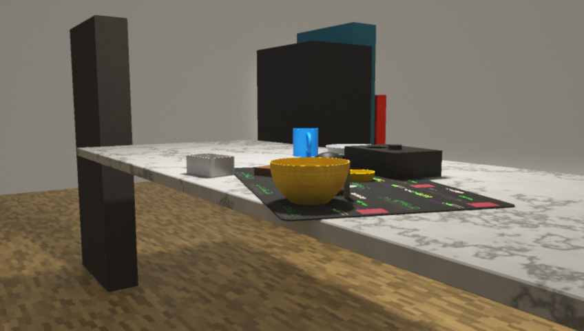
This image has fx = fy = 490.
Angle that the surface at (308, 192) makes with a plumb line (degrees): 32
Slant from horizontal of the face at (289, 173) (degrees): 82
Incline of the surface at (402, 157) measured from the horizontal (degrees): 90
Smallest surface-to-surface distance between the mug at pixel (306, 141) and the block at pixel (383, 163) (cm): 25.7
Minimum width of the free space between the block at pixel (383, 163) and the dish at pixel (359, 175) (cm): 2.8
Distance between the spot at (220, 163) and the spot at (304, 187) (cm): 36.6
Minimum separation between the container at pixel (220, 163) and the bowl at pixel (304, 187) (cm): 26.4
